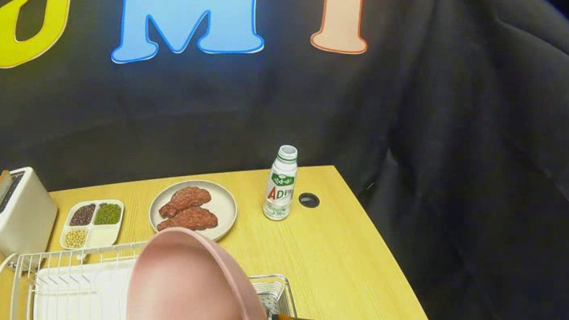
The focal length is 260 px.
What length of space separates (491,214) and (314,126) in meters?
0.588

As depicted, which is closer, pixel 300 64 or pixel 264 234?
pixel 264 234

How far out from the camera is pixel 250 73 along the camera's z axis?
23.98 inches

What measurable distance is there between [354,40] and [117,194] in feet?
2.565

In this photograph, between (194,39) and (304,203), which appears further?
(304,203)

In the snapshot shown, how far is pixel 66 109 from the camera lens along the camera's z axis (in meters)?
0.478

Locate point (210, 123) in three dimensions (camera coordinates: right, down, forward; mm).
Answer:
(-184, -113, 654)

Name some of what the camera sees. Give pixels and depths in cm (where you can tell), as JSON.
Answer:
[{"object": "wooden table", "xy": [354, 293], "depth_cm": 44.0}, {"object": "white wire dish rack", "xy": [65, 309]}, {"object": "small bottle", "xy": [280, 184], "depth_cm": 52.3}, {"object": "white toaster", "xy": [15, 214]}, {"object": "small wire basket", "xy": [278, 294]}, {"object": "pink plate", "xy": [182, 301], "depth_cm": 17.6}]

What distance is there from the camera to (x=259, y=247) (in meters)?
0.516

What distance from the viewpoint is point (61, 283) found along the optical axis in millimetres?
331

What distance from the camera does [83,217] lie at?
0.484 m

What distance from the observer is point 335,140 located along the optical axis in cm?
82.8

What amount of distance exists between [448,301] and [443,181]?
45.0 centimetres

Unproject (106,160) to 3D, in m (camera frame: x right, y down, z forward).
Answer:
(-0.477, -0.025, 0.601)

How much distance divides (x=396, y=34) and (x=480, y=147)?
1.420ft

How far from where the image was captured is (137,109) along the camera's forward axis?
22.22 inches

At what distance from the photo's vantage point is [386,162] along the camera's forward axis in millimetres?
954

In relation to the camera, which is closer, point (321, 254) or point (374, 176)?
point (321, 254)
